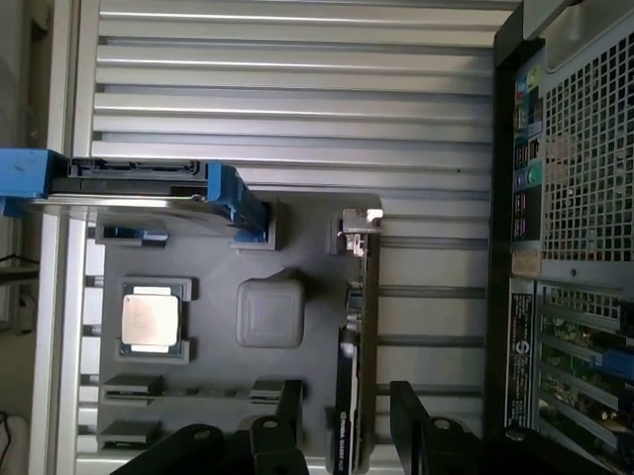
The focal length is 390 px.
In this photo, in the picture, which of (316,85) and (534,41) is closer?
(534,41)

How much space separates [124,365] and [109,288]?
60 millimetres

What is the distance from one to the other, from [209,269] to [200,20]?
20.7 centimetres

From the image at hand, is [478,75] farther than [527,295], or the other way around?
[478,75]

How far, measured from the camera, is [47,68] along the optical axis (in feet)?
3.875

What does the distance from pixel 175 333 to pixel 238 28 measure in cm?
25.0

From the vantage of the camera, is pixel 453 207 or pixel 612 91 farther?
pixel 453 207

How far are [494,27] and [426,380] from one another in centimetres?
29.2

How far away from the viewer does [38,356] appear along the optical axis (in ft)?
1.007

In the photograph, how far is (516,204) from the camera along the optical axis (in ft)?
0.942

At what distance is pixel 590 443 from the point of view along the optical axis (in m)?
0.220

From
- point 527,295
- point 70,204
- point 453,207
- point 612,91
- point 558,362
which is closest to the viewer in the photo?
point 70,204

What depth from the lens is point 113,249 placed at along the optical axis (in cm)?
30.4

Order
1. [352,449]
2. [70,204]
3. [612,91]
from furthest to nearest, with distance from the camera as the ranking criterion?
[352,449] > [612,91] > [70,204]

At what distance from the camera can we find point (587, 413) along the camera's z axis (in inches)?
8.77

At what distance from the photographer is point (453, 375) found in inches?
12.08

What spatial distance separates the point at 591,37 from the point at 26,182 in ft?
0.947

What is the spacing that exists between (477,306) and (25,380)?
135.0cm

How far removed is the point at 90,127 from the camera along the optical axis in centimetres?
31.8

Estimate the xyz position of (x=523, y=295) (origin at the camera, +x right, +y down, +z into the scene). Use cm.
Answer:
(15.5, 4.0, 28.9)

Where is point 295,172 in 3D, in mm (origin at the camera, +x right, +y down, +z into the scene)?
(-16, -56, 314)

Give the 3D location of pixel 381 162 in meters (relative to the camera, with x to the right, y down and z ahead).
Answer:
(0.053, -0.064, 0.314)

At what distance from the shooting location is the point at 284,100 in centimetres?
31.7
